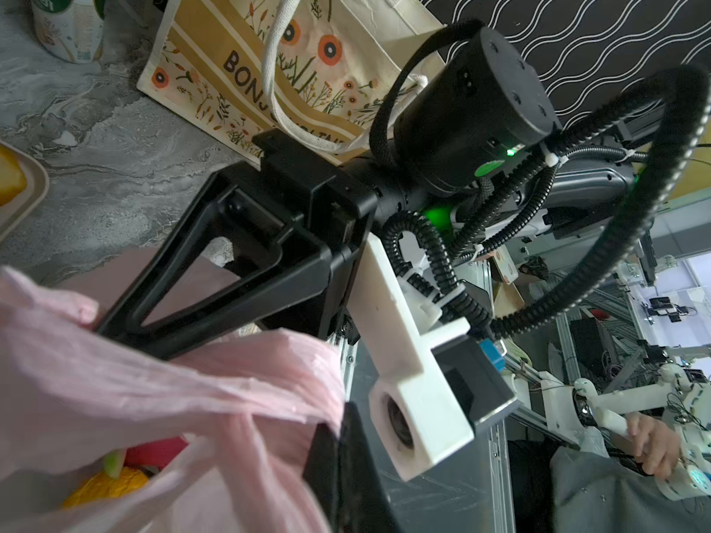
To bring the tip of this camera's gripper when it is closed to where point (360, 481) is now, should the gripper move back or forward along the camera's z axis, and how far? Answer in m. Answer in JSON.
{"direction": "back", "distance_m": 0.032}

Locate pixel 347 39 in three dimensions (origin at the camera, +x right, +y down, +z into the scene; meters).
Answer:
(-0.009, -0.232, 0.312)

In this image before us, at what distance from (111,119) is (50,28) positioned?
0.330 feet

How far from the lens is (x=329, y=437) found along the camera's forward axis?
3.07 inches

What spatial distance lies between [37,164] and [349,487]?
44.1 cm

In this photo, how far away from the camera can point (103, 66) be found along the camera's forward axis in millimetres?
387

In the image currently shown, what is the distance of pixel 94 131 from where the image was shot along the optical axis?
36.0 cm

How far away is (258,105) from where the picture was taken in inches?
15.80

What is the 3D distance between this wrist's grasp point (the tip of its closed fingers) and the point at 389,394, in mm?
31

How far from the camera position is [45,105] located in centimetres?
33.2

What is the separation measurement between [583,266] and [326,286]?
9.5cm

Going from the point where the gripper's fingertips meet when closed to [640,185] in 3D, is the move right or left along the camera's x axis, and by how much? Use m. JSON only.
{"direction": "right", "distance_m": 0.094}

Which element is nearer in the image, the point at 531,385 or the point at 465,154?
the point at 465,154

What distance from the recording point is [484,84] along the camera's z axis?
4.94 inches

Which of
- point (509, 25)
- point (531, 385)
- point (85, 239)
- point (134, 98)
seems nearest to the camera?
point (85, 239)

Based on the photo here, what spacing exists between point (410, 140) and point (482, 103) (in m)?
0.040

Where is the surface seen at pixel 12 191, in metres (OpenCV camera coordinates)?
(-0.343, -0.070, 0.280)

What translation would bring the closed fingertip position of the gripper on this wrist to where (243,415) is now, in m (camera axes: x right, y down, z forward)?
(-0.027, -0.007, -0.013)

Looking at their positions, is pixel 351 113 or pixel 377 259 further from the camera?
pixel 351 113

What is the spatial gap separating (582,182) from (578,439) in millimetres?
909

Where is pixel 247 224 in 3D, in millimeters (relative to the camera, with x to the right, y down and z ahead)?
(-44, -17, 119)

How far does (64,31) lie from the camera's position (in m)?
0.322

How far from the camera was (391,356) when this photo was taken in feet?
0.421

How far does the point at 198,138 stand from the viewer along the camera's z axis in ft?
1.482

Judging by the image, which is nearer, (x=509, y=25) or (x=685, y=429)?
(x=509, y=25)

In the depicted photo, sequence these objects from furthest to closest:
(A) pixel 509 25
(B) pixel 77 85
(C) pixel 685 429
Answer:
1. (C) pixel 685 429
2. (A) pixel 509 25
3. (B) pixel 77 85

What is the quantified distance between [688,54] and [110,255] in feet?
2.779
